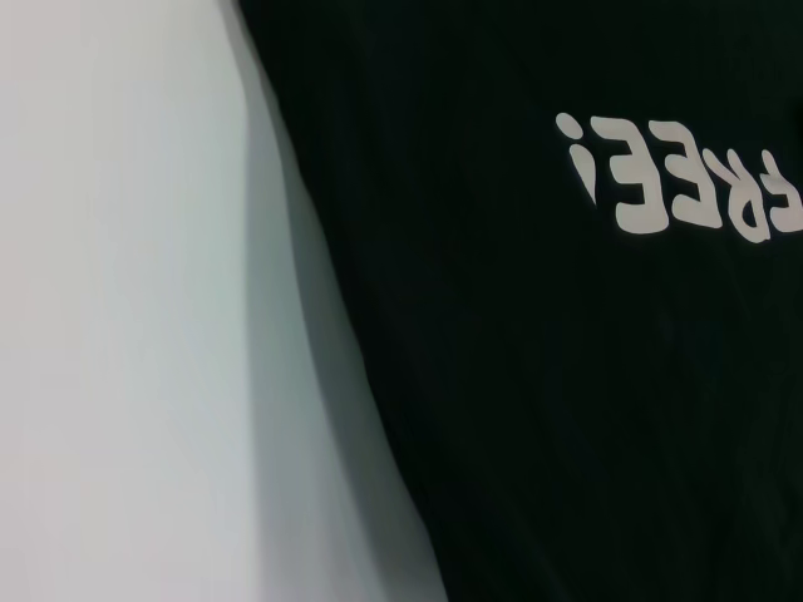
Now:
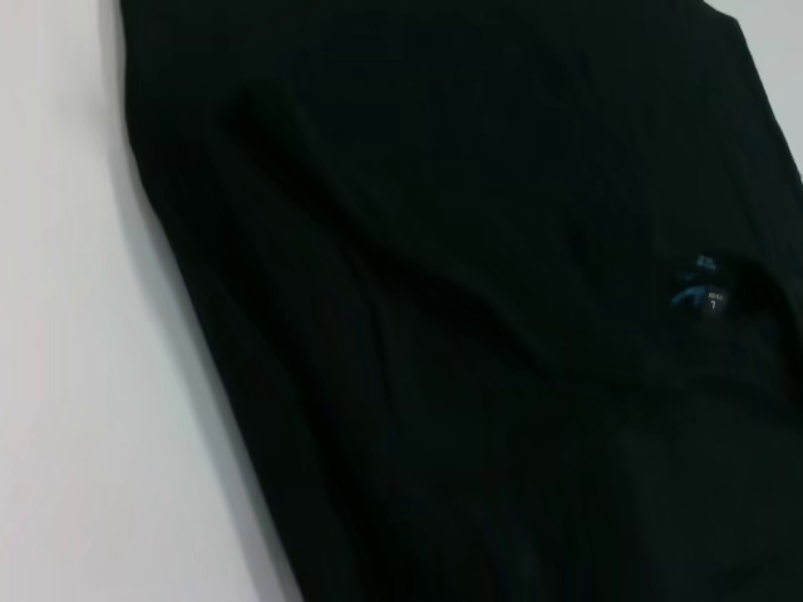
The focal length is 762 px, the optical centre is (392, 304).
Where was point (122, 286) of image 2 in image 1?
[198, 139]
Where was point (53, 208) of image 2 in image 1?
[132, 75]
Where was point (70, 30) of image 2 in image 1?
out of view
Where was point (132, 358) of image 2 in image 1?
[215, 198]
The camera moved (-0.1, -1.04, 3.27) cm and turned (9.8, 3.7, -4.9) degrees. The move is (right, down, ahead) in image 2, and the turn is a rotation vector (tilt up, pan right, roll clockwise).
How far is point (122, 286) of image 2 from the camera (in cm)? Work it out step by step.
Match in image 1: (198, 139)
Lens distortion: small
Corrected for the turn = (198, 139) rotated by (-9.8, -3.7, 4.9) degrees = (159, 252)
Disparity in x = 159 - 122 = 37 px
Pixels from centre = 159 - 392 = -233 px
Depth = (focal length · move right - pixels from centre · move ahead) / disparity = (762 · (-0.1) - (-233) · 3.27) / 37 = (-76.2 - (-761.91)) / 37 = 685.71 / 37 = 18.5 cm
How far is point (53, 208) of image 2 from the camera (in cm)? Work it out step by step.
Match in image 1: (132, 75)
Lens distortion: small
Corrected for the turn = (132, 75) rotated by (-9.8, -3.7, 4.9) degrees = (102, 185)
Disparity in x = 102 - 53 = 49 px
Pixels from centre = 102 - 392 = -290 px
Depth = (focal length · move right - pixels from centre · move ahead) / disparity = (762 · (-0.1) - (-290) · 3.27) / 49 = (-76.2 - (-948.3)) / 49 = 872.1 / 49 = 17.8 cm
